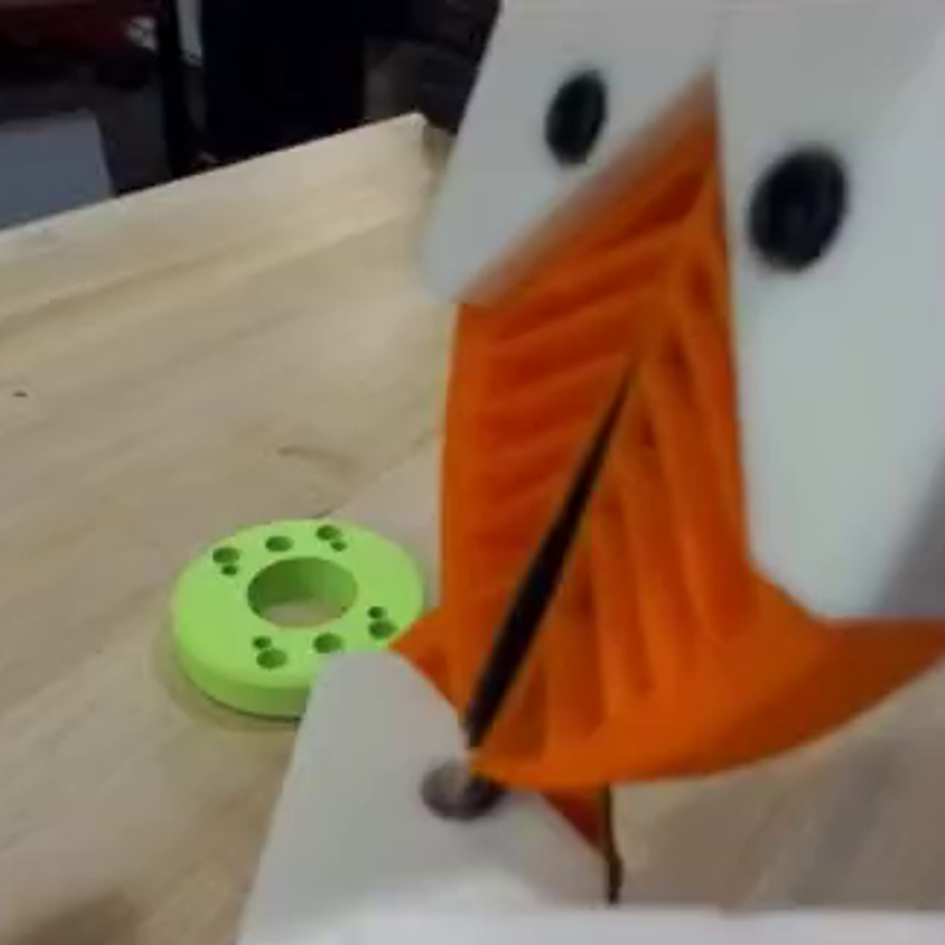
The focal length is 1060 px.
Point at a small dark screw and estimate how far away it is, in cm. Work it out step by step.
Pixel: (800, 199)
Edge pixels: (767, 259), (830, 154)
Size in the image = sqrt((830 - 767)^2 + (259 - 154)^2) = 122 px
Real size ≈ 1.1 cm
Distance from the camera = focal length * real size / size in the image = 1060 * 1.1 / 122 = 9.6 cm
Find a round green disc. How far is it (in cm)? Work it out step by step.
Pixel: (301, 593)
Edge pixels: (194, 680), (376, 534)
Size in the image = sqrt((376 - 194)^2 + (680 - 534)^2) = 233 px
Real size ≈ 8.9 cm
Distance from the camera = focal length * real size / size in the image = 1060 * 8.9 / 233 = 40.5 cm
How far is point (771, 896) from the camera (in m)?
0.33
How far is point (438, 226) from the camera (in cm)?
16.1
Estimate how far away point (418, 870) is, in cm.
11.5
